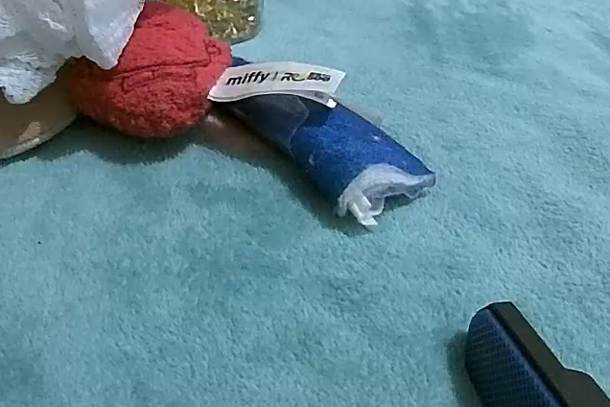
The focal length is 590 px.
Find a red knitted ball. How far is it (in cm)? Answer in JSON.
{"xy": [163, 78], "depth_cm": 15.2}
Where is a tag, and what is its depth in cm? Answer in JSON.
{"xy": [259, 78], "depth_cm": 15.4}
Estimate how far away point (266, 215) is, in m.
0.141
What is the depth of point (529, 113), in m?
0.184
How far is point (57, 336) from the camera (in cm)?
10.8
